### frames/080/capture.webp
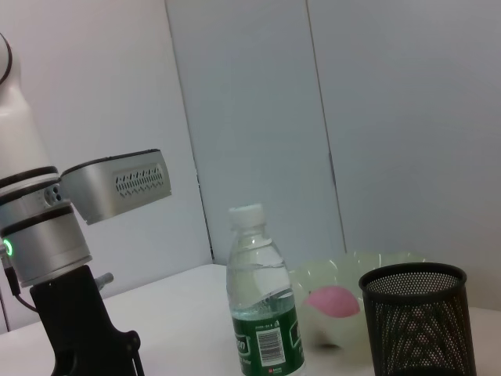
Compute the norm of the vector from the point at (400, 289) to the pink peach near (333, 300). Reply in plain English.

The estimated distance from the pink peach near (333, 300) to the point at (400, 289) is 105 mm.

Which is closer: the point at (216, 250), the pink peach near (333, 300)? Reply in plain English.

In this photo, of the point at (216, 250) and the pink peach near (333, 300), the one closer to the camera is the pink peach near (333, 300).

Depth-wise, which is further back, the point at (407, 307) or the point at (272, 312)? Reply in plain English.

Checking the point at (407, 307) against the point at (272, 312), the farther from the camera turns out to be the point at (272, 312).

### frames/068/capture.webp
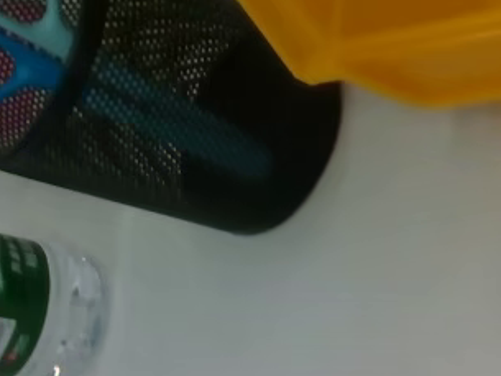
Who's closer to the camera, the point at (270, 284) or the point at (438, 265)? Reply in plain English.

In the depth comparison of the point at (270, 284) and the point at (438, 265), the closer one is the point at (438, 265).

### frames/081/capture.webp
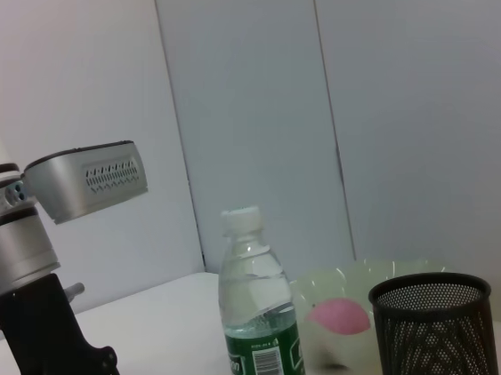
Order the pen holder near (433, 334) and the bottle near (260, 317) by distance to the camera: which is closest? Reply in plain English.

Of the pen holder near (433, 334) and the bottle near (260, 317), the one in front from the camera's view is the pen holder.

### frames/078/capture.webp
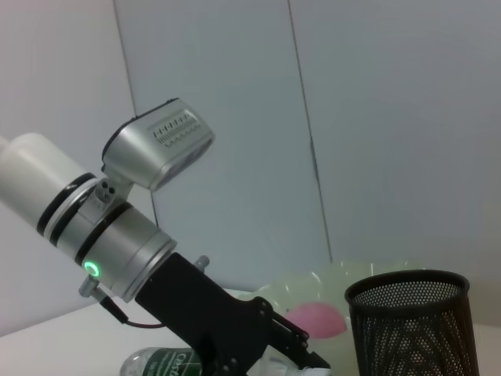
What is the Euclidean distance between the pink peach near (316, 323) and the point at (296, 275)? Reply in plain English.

A straight line from the pink peach near (316, 323) to the point at (296, 275) would be 155 mm long.

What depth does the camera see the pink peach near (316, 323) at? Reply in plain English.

The range from the camera to the pink peach near (316, 323) is 527 mm.

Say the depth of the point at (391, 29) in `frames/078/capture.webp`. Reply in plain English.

The distance from the camera to the point at (391, 29) in `frames/078/capture.webp` comes out to 598 mm.

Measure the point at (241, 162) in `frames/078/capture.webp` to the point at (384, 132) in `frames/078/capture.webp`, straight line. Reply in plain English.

The straight-line distance between the point at (241, 162) in `frames/078/capture.webp` and the point at (384, 132) in `frames/078/capture.webp` is 247 mm.

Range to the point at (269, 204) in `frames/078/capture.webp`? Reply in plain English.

The scene depth at the point at (269, 204) in `frames/078/capture.webp` is 793 mm.

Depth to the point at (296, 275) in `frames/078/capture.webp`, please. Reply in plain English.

The point at (296, 275) in `frames/078/capture.webp` is at a depth of 681 mm.

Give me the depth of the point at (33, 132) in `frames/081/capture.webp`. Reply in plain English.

From the look of it, the point at (33, 132) in `frames/081/capture.webp` is 853 mm from the camera.

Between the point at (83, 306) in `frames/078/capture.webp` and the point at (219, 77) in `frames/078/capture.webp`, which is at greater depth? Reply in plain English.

When the point at (83, 306) in `frames/078/capture.webp` and the point at (219, 77) in `frames/078/capture.webp` are compared by camera distance, the farther is the point at (83, 306) in `frames/078/capture.webp`.

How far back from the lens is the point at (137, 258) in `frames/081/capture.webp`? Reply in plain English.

The point at (137, 258) in `frames/081/capture.webp` appears at a camera distance of 950 mm.

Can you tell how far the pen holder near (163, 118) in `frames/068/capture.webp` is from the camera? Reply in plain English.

The image puts the pen holder near (163, 118) in `frames/068/capture.webp` at a depth of 297 mm.

